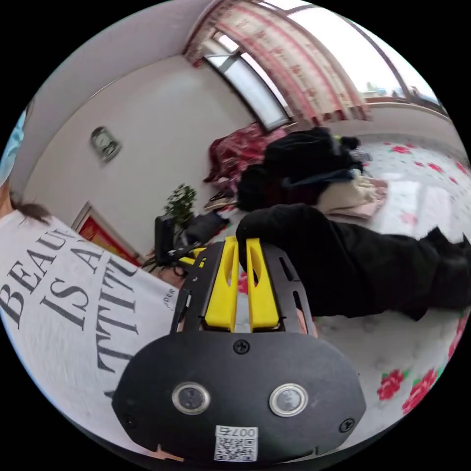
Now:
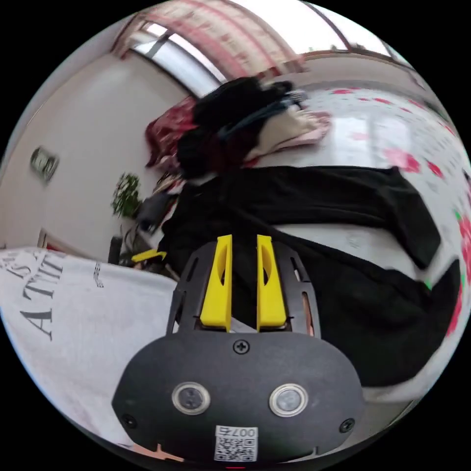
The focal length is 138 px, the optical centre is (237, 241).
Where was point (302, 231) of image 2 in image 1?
hidden
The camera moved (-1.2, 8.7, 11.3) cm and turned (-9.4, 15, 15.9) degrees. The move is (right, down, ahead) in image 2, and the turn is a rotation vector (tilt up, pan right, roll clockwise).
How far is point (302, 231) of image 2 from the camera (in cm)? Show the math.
Same point in image 1: hidden, so can't triangulate
Depth by eye ≈ 39.6 cm
